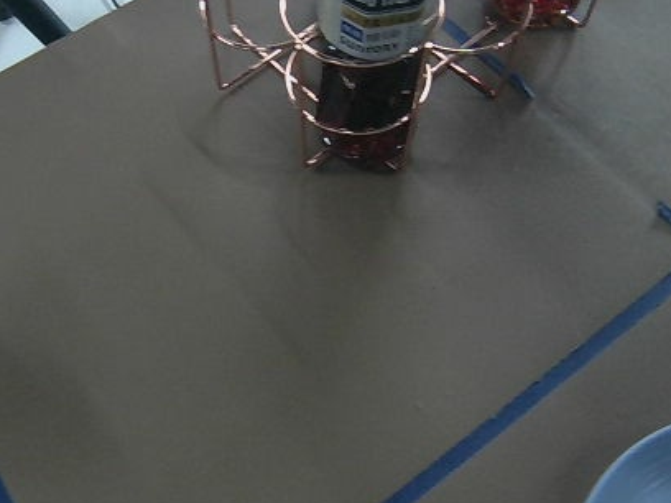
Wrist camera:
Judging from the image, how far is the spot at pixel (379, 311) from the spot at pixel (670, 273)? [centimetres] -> 17.0cm
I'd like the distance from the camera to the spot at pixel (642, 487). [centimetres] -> 39.0cm
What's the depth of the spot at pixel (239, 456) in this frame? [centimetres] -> 40.4cm
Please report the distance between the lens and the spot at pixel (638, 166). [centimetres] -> 49.0cm
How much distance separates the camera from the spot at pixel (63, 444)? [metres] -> 0.406m
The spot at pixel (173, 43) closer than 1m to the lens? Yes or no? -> yes
